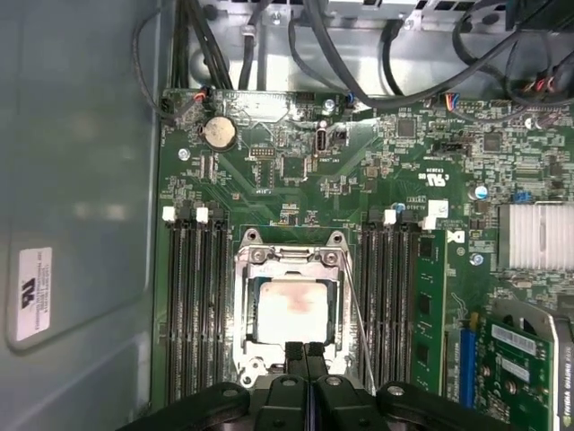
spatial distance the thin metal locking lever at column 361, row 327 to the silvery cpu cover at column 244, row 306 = 7.6 centimeters
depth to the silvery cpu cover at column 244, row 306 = 22.8 centimeters
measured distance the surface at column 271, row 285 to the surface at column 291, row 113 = 11.2 centimeters
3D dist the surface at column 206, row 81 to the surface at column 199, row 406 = 21.7 centimeters
